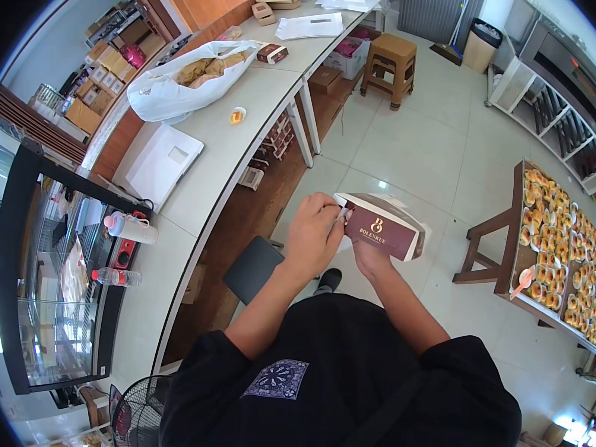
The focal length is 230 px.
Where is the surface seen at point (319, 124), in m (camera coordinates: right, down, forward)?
(0.164, -0.793, 1.714)

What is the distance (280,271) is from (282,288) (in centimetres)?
2.6

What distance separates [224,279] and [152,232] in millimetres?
511

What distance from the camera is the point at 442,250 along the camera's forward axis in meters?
1.343

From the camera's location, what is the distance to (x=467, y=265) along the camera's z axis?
3.858 feet

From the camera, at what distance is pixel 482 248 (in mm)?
1137

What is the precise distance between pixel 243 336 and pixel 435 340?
0.321 m

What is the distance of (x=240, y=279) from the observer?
42.37 inches

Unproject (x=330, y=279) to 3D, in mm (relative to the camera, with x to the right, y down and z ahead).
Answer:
(198, 344, 1376)

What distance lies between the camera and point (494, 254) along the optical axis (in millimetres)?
1115

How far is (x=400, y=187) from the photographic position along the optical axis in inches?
59.93

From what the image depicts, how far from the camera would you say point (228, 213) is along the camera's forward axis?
1670 millimetres

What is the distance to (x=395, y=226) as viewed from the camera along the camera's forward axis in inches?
11.85

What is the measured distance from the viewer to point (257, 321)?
1.045ft

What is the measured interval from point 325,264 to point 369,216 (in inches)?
3.77

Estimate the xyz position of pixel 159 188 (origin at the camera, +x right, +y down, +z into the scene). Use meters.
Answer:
(-0.569, -0.151, 0.816)
